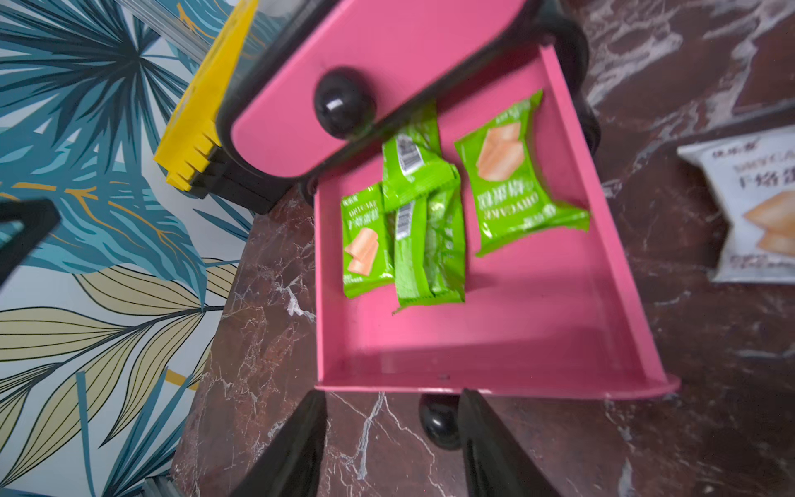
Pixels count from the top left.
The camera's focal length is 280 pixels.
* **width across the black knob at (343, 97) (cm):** 2.7
